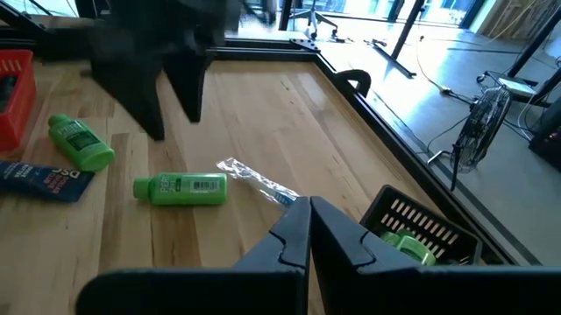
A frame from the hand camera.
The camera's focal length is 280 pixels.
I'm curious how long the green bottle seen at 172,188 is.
9.8 centimetres
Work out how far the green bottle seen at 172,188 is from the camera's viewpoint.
30.2 centimetres
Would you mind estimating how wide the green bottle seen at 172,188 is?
3.3 centimetres
